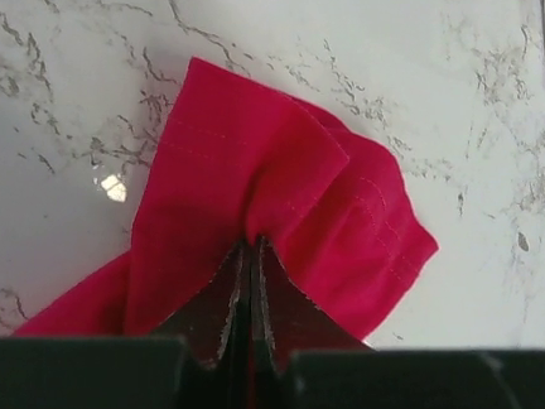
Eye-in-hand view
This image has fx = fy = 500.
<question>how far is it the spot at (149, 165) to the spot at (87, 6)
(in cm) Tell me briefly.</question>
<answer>Around 4 cm, point to point.</answer>
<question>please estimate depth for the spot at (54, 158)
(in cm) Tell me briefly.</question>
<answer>Looks like 12 cm.</answer>
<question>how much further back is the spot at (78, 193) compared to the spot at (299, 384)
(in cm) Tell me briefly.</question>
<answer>The spot at (78, 193) sits 9 cm further back.</answer>
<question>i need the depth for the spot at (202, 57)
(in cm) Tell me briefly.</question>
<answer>14 cm or so.</answer>
